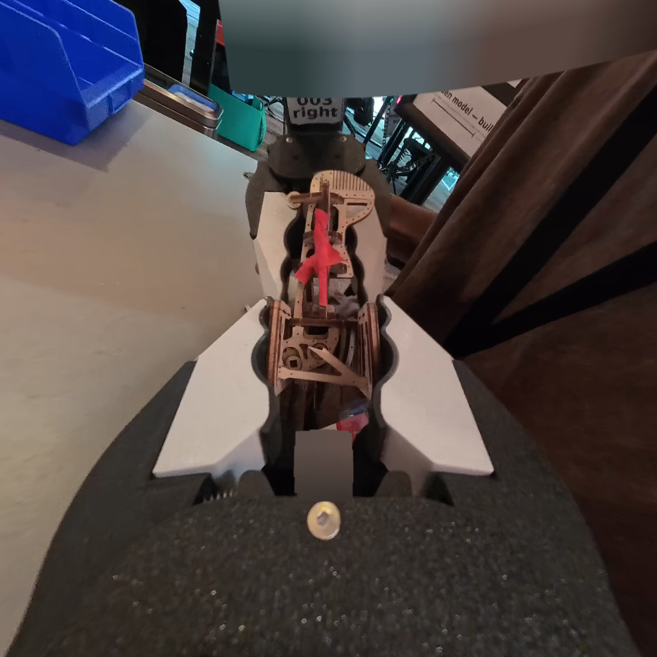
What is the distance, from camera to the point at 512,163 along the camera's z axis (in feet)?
0.66

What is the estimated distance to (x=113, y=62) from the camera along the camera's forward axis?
0.39m

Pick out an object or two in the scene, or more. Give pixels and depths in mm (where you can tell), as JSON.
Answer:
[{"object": "grey table", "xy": [106, 248], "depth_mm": 249}, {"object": "green bin", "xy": [242, 120], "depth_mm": 1914}, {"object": "partly built wooden model", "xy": [320, 355]}, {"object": "blue bin", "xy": [64, 71], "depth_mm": 253}]

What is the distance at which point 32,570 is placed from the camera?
127 millimetres

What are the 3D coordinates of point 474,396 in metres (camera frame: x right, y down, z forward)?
(0.042, 0.020, 0.080)

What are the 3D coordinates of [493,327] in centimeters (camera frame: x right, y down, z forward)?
(12.6, -0.1, 21.0)

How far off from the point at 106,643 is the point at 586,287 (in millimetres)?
227

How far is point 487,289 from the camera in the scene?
217 mm

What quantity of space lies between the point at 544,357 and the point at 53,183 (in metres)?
0.44

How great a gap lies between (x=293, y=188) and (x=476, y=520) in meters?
0.21

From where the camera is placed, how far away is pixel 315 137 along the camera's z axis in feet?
0.70

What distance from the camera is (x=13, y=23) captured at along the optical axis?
0.23m

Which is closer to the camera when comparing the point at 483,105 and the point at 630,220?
the point at 630,220

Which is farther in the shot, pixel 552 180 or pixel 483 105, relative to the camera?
pixel 483 105

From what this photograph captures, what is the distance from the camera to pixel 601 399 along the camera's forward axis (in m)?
0.14

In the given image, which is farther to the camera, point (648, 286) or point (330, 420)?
point (330, 420)

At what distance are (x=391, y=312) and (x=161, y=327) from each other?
0.650ft

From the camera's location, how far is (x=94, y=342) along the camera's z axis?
19.7 cm
